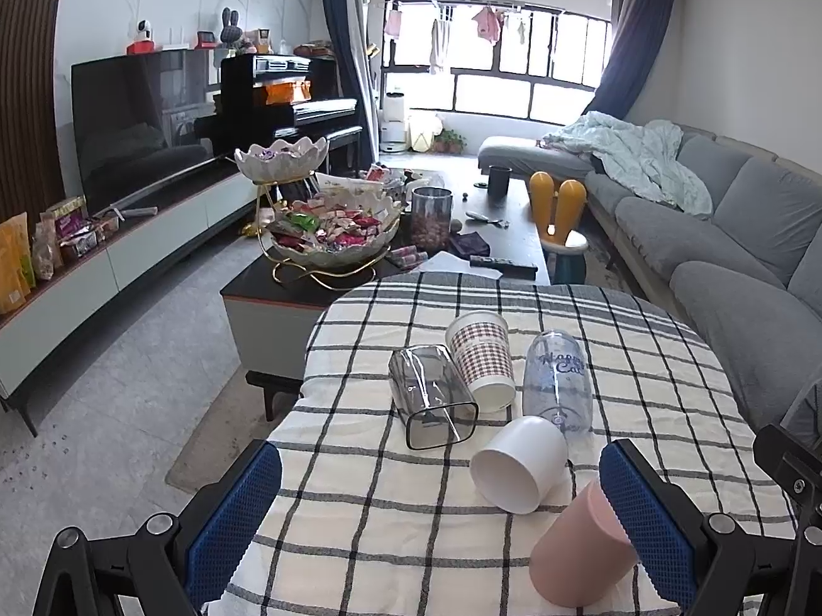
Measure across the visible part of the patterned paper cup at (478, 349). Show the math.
Actual size ≈ 11.0 cm
Edges: (473, 311), (487, 411)
Size in the image = √((487 − 473)² + (411 − 311)²) = 101 px
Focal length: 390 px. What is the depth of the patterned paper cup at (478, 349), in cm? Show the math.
Distance = focal length × actual size / size in the image = 390 × 11.0 / 101 = 42.5 cm
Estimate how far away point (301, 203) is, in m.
0.83
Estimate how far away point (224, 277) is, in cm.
161.8
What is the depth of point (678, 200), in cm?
171.0
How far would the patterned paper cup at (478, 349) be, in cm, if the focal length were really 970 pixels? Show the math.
Distance = focal length × actual size / size in the image = 970 × 11.0 / 101 = 105.6 cm
